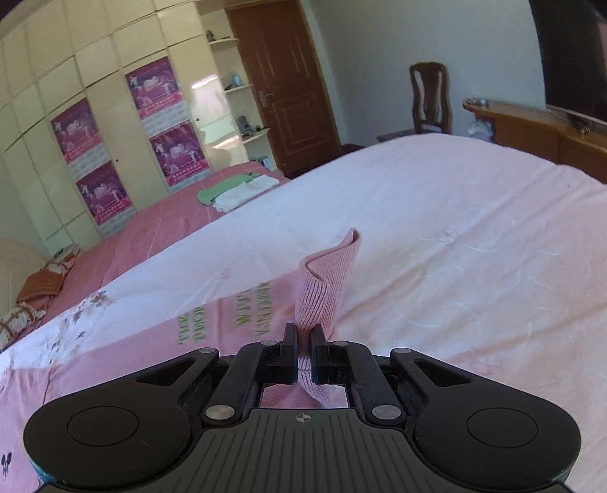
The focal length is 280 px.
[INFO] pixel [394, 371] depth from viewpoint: 8 cm
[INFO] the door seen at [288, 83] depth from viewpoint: 259 cm
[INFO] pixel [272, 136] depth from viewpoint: 278 cm
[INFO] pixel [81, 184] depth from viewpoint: 178 cm
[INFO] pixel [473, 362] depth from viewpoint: 14 cm
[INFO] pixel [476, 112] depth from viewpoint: 118 cm
